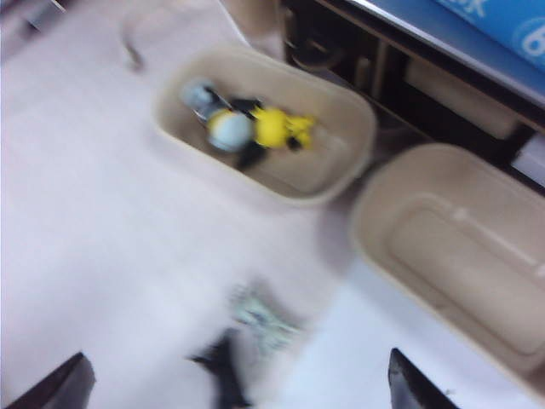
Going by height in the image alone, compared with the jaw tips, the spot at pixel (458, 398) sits lower.
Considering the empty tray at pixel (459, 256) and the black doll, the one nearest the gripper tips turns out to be the black doll.
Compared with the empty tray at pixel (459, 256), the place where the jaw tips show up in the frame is lower.
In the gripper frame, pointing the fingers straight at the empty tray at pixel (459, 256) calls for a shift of 144 mm right and 107 mm down.
